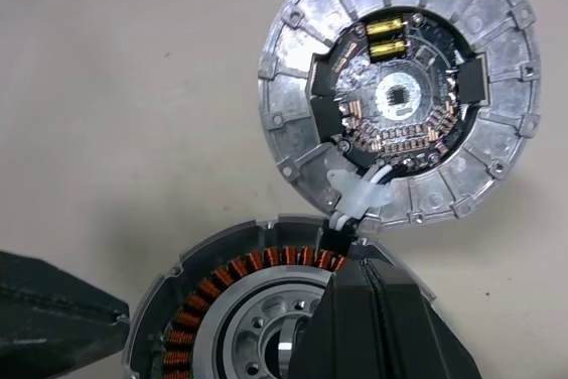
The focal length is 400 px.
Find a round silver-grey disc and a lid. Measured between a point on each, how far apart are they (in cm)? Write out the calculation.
Round silver-grey disc: pixel (493, 17), depth ≈ 11.9 cm
Lid: pixel (399, 92), depth ≈ 12.9 cm
Gap across the image ≈ 3.3 cm
Depth gap = 12.9 − 11.9 = 1.0 cm
Total distance = √(gap across the image² + depth gap²) = √(3.3² + 1.0²) = 3.4 cm
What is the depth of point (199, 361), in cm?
11.0
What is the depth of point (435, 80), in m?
0.129
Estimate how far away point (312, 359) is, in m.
0.067
